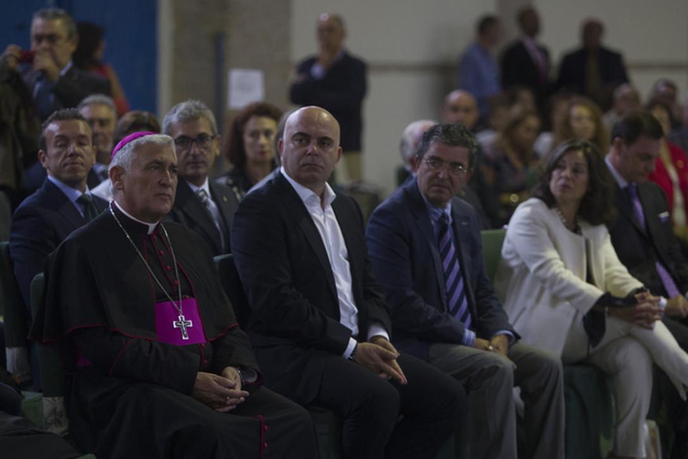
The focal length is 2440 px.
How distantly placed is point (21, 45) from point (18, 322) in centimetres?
783

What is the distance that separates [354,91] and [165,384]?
31.1 feet

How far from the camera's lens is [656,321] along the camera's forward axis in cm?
937

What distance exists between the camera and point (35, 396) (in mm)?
7451

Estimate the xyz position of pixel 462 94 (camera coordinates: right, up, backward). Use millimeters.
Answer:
(711, 813, -14679)

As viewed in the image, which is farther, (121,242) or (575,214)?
(575,214)

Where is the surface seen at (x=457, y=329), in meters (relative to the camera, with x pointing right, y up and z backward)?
(0.39, -0.35, -8.46)

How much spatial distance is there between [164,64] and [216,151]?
7735 mm

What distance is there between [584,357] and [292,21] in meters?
9.10

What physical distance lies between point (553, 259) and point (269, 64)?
8757mm

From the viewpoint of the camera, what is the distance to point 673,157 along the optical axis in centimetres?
1466

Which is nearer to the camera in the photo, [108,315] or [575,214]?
[108,315]

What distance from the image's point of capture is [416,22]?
65.4 ft

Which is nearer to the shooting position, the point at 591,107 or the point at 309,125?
the point at 309,125

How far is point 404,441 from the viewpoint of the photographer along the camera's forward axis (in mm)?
7781

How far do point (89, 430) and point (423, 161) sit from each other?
7.73 ft

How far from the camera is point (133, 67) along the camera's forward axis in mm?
16821

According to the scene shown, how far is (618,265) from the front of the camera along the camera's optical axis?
9.70 metres

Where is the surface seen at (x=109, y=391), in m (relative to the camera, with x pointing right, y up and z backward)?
(-0.65, -0.45, -6.75)

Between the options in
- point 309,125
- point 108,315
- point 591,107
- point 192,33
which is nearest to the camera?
point 108,315

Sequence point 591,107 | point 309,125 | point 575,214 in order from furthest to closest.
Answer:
1. point 591,107
2. point 575,214
3. point 309,125

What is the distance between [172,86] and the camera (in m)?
17.1

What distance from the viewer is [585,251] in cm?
955
